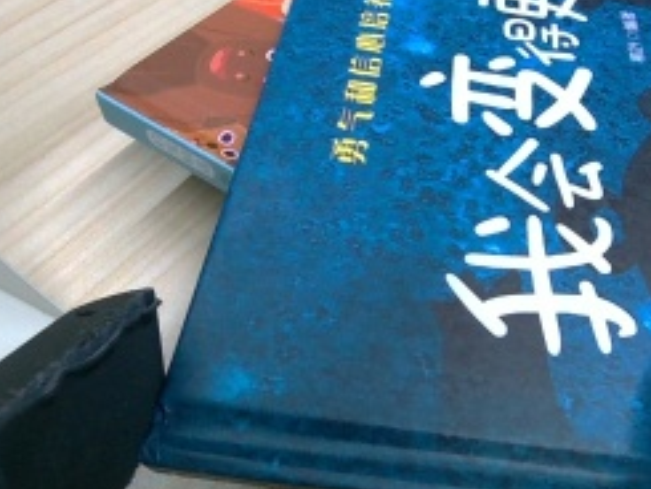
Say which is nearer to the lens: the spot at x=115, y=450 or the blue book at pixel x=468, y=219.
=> the spot at x=115, y=450
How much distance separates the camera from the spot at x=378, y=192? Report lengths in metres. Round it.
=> 0.10 metres
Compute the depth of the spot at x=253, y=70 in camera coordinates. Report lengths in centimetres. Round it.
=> 15 centimetres
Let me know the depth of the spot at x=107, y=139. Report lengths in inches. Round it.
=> 7 inches
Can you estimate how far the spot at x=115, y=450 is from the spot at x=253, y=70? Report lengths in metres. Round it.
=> 0.10 metres
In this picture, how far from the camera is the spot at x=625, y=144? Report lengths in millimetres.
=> 116 millimetres
